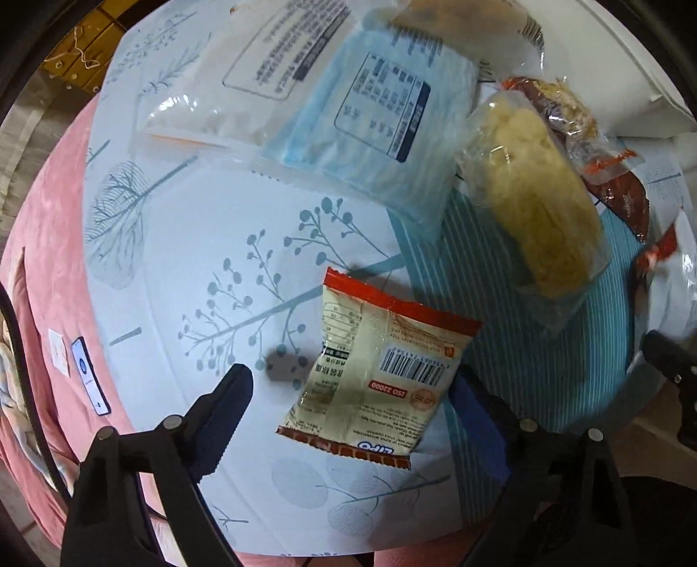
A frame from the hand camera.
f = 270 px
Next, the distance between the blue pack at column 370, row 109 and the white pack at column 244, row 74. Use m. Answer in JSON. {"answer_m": 0.052}
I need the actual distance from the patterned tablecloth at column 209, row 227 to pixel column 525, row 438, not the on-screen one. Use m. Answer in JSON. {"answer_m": 0.174}
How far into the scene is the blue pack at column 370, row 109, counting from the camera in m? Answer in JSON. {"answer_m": 0.088}
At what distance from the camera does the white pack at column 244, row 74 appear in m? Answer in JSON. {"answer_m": 0.070}
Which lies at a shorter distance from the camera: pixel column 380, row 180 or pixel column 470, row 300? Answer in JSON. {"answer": "pixel column 380, row 180"}
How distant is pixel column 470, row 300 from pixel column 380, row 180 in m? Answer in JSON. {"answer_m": 0.075}
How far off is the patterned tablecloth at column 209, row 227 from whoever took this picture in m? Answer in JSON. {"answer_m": 0.134}
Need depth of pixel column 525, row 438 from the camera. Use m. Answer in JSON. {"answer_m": 0.063}
